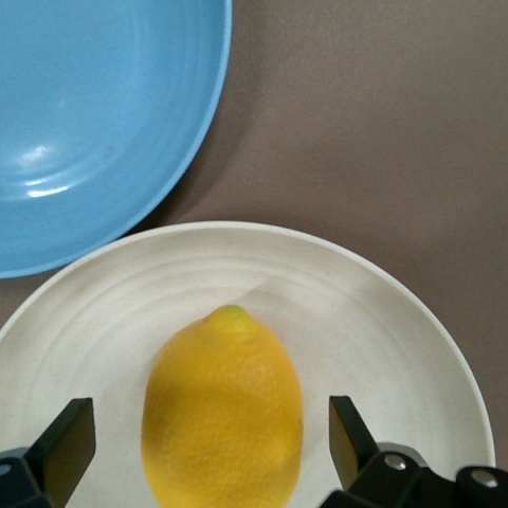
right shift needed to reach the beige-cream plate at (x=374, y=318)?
yes
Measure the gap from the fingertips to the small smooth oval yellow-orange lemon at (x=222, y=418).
about 32 mm
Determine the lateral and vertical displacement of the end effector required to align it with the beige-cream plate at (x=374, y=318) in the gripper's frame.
right by 67 mm; up by 33 mm
